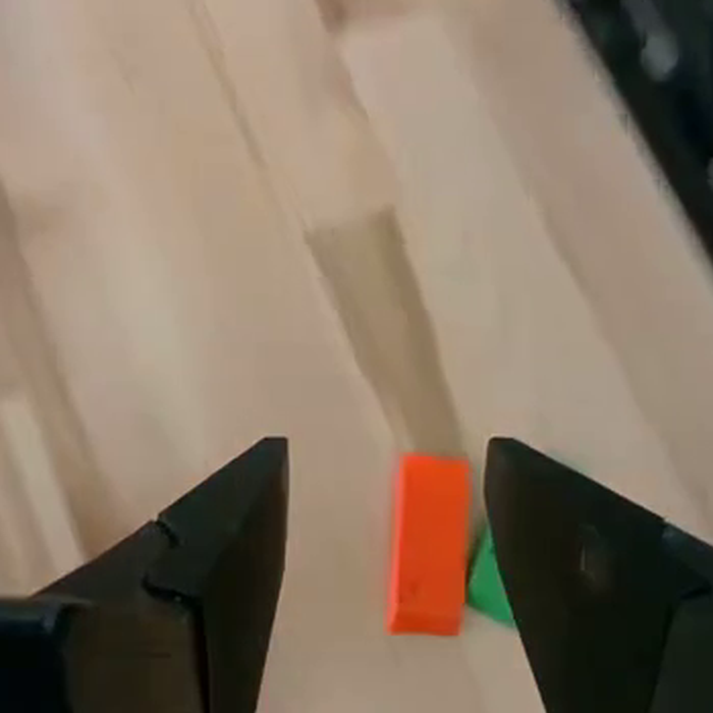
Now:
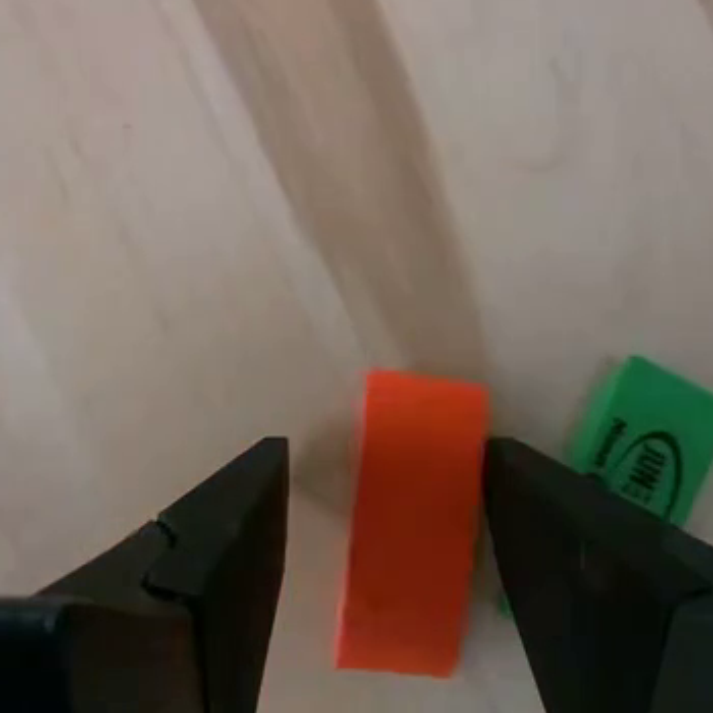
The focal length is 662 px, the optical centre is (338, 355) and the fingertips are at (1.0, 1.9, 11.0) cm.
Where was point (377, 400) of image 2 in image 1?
[409, 471]
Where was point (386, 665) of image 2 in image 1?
[412, 630]
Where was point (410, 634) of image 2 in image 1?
[434, 609]
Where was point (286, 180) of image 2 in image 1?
[354, 341]
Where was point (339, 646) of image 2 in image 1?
[393, 616]
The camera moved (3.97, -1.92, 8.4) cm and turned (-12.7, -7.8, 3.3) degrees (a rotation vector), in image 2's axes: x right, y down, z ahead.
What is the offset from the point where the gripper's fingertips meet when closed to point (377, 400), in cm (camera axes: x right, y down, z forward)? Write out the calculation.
In image 1: (409, 471)
Lens distortion: small
Without the rotation = (409, 471) rotated by (12.7, 7.8, -3.3) degrees = (503, 317)
Disparity in x = 503 - 377 = 126 px
Pixels from centre = 503 - 338 = 165 px
Depth = (focal length × move right - pixels from centre × move ahead) / disparity = (662 × 3.97 - 165 × 8.4) / 126 = (2628.14 - 1386) / 126 = 1242.14 / 126 = 9.9 cm
Right of the camera = (x - centre x) × depth / focal length = (377 - 338) × 9.9 / 662 = 0.6 cm
Down from the camera = (y - centre y) × depth / focal length = (400 - 355) × 9.9 / 662 = 0.7 cm
Offset = (right, down, depth) - fingertips = (0.6, 0.7, 9.9) - (1.0, 1.9, 11.0) = (-0.4, -1.2, -1.1) cm
Between the fingers? maybe
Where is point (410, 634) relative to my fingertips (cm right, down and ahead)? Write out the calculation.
In image 1: (434, 609)
Lens distortion: small
Without the rotation = (434, 609) rotated by (12.7, 7.8, -3.3) degrees = (531, 448)
Disparity in y = 448 - 634 = -186 px
Pixels from centre = 448 - 355 = 93 px
Depth = (focal length × move down - pixels from centre × move ahead) / disparity = (662 × (-1.92) - 93 × 8.4) / (-186) = (-1271.04 - 781.2) / (-186) = -2052.24 / (-186) = 11.0 cm
Right of the camera = (x - centre x) × depth / focal length = (410 - 338) × 11.0 / 662 = 1.2 cm
Down from the camera = (y - centre y) × depth / focal length = (634 - 355) × 11.0 / 662 = 4.6 cm
Offset = (right, down, depth) - fingertips = (1.2, 4.6, 11.0) - (1.0, 1.9, 11.0) = (0.2, 2.7, 0.0) cm
Between the fingers? no
